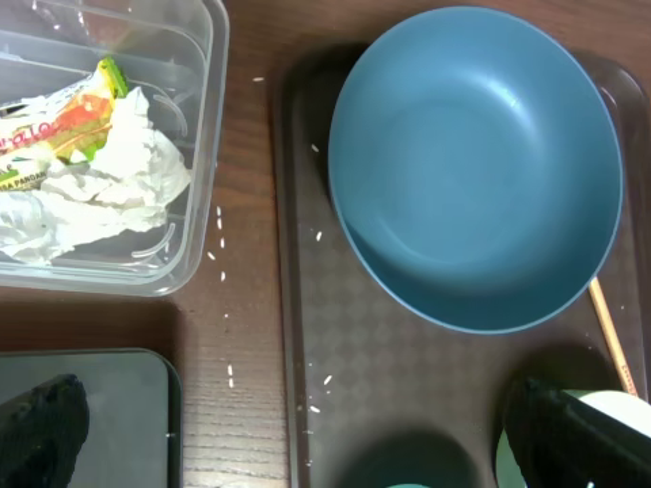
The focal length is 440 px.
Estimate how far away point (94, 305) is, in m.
0.263
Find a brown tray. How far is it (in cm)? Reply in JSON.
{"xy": [395, 426], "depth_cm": 29.4}
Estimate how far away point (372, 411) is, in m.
0.292
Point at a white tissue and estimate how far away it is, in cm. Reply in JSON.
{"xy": [103, 197], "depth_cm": 23.2}
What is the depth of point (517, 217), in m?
0.320
